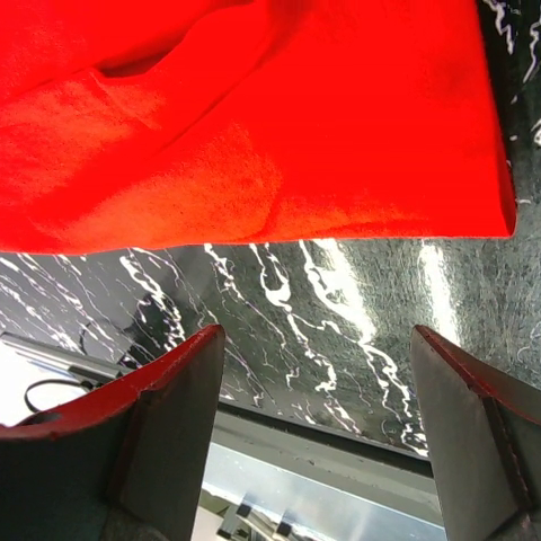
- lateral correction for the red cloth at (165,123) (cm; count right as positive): -6.1
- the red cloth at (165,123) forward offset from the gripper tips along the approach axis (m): 0.080
